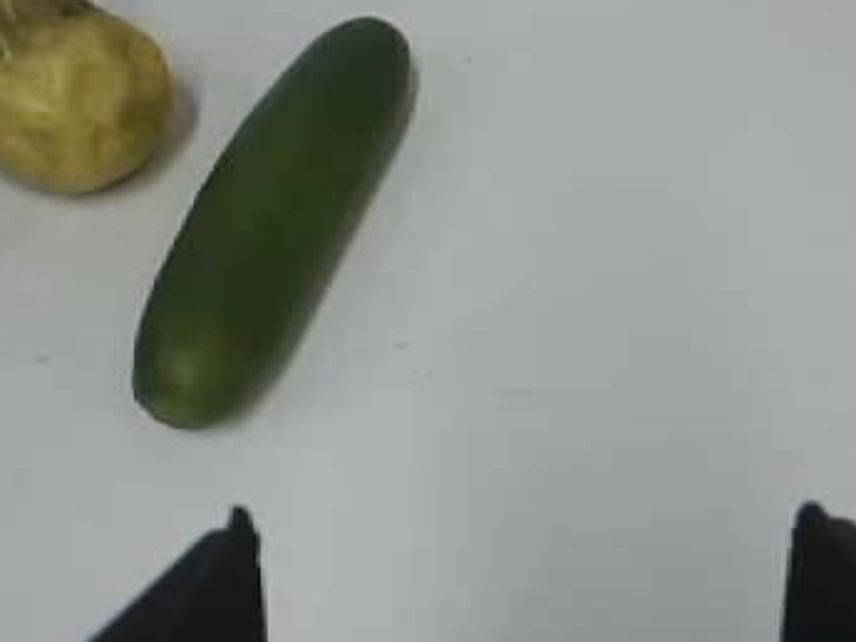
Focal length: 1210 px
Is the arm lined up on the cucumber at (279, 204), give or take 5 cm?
no

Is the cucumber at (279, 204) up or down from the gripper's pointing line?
down

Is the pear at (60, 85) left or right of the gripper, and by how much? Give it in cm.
15 cm left

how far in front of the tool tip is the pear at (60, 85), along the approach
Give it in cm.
31 cm

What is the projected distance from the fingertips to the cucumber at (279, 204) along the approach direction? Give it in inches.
11 in

